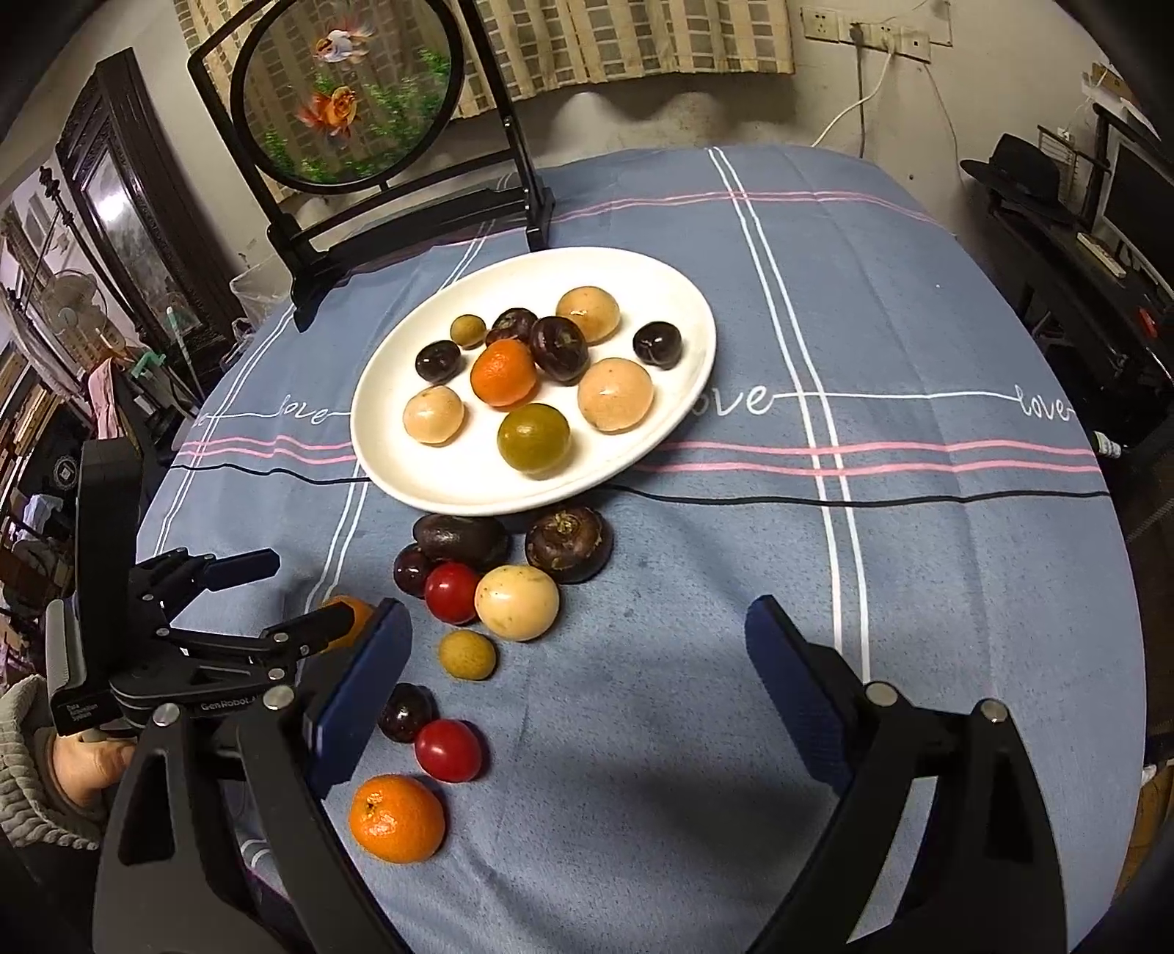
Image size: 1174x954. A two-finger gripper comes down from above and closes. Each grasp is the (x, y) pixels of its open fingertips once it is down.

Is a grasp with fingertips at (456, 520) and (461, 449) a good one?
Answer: No

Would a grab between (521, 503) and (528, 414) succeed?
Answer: Yes

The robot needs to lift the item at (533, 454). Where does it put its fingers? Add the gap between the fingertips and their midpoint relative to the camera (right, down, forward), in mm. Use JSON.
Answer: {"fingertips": [[495, 448], [591, 448]], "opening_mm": 60, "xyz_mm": [-24, -18, 257]}

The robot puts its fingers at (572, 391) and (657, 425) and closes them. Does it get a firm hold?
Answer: Yes

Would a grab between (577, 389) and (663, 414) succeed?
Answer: Yes

